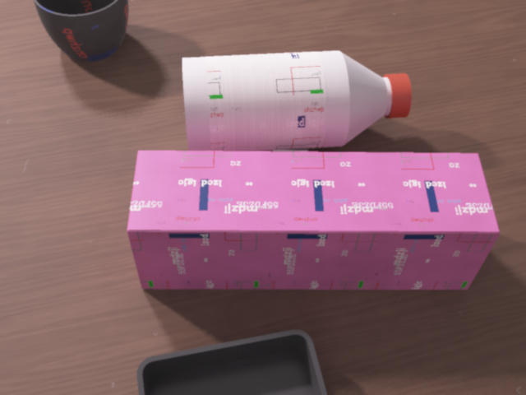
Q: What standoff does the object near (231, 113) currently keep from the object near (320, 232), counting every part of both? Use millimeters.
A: 33
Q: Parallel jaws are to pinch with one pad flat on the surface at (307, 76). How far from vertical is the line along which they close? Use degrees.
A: 17
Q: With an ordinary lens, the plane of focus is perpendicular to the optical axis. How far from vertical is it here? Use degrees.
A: 54
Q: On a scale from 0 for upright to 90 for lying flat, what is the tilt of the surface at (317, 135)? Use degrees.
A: 0
